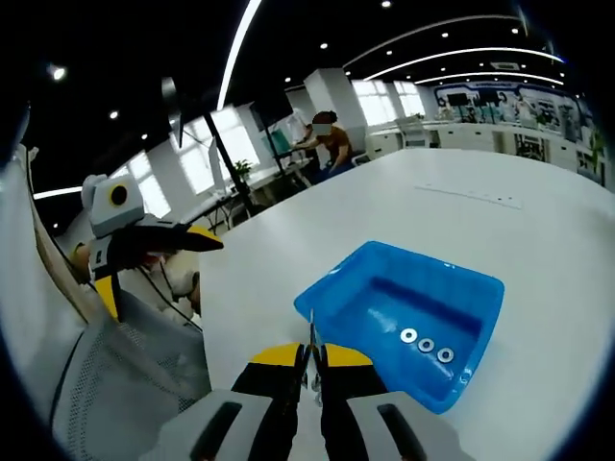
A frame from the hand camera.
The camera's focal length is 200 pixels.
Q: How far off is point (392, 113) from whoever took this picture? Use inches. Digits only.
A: 172.4
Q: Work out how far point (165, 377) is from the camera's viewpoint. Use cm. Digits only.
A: 15.8
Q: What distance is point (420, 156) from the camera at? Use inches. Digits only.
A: 29.6
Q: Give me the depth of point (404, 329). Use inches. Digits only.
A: 6.8
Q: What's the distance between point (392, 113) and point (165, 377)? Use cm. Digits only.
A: 615.6
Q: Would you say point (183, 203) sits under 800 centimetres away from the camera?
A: yes
